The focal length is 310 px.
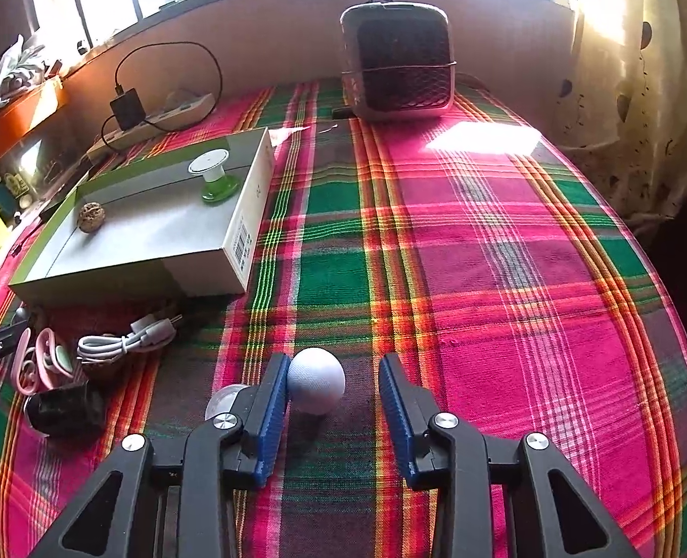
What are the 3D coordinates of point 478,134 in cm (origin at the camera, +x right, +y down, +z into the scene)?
(14.1, -15.0, 27.7)

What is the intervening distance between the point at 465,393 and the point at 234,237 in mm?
135

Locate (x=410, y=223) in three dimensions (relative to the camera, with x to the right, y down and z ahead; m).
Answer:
(0.042, -0.034, 0.189)

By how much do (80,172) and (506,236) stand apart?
0.59m

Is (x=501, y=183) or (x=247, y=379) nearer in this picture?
(x=247, y=379)

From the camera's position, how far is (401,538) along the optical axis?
0.09 metres

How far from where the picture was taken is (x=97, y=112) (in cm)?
44.1

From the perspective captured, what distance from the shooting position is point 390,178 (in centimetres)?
22.8

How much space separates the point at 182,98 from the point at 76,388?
1.657ft

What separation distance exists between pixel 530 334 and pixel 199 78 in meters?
0.62

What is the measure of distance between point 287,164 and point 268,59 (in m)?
0.34

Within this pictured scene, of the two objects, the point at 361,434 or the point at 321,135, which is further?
the point at 321,135

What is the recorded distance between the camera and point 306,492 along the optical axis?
0.330 ft

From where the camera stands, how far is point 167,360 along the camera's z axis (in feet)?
0.47

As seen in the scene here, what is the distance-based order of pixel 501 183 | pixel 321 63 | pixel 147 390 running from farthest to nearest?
pixel 321 63
pixel 501 183
pixel 147 390

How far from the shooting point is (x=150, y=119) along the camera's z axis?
39.9 cm

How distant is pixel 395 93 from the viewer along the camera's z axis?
0.875ft

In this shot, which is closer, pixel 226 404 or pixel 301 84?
pixel 226 404

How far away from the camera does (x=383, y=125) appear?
0.971 ft

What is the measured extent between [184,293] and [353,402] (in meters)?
0.11

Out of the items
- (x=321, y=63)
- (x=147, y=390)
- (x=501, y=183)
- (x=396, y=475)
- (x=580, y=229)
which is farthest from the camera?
(x=321, y=63)

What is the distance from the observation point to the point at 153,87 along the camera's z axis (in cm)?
43.6

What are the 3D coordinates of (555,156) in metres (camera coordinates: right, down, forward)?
(0.218, -0.125, 0.246)
